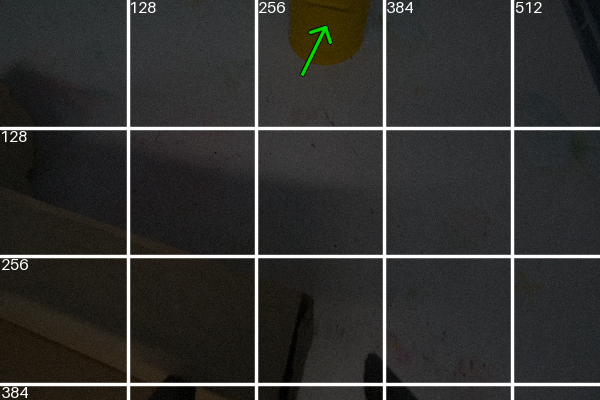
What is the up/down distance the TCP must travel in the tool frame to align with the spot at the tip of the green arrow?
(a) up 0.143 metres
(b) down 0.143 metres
a
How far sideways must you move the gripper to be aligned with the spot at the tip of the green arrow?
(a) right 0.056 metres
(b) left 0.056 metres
a
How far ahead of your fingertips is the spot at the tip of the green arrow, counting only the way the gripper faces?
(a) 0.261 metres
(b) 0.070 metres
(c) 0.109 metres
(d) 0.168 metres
a
